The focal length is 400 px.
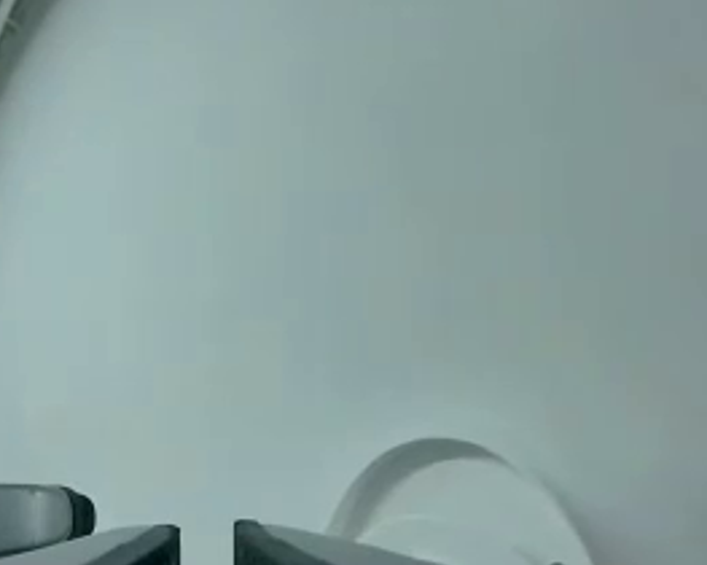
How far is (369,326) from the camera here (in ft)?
1.930

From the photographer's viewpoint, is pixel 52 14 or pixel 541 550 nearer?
pixel 541 550

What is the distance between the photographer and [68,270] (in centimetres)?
92.2

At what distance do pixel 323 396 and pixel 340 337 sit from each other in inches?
3.77

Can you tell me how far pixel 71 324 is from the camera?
925 mm

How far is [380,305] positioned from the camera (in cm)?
58.2

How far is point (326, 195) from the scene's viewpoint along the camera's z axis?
2.012 ft

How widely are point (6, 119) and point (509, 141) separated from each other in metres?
1.577

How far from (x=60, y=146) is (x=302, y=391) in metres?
0.974

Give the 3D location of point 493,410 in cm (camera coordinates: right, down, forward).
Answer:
(18.0, 15.4, 51.7)

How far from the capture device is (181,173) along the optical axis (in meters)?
0.736

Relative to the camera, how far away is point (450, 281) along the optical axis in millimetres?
545

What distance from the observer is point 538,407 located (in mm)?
496

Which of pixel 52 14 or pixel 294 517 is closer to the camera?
pixel 294 517

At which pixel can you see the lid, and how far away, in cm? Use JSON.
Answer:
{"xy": [452, 491], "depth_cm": 49.1}

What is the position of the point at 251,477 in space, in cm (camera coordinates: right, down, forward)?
(-16.8, 35.4, 67.5)

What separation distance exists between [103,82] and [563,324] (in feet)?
3.496

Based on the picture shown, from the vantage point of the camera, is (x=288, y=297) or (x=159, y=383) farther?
(x=159, y=383)
